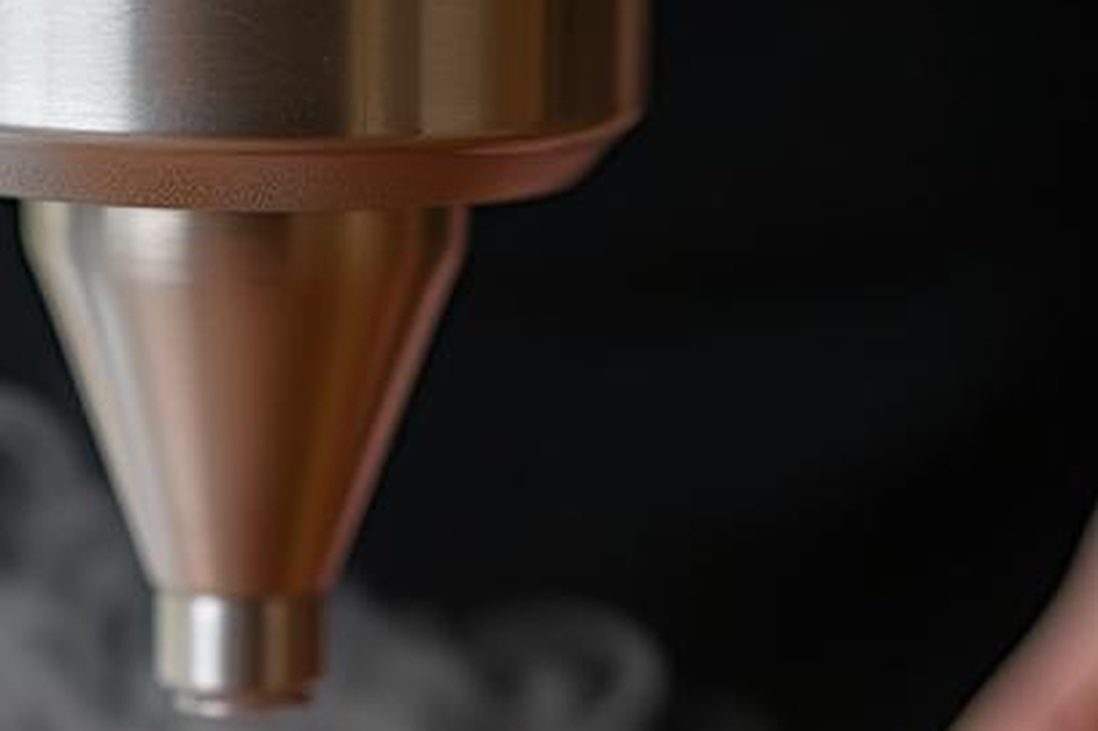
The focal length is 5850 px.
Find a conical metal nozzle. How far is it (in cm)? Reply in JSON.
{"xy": [241, 411], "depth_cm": 41.3}
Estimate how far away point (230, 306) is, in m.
0.41
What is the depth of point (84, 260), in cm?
41.0
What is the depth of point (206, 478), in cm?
41.6
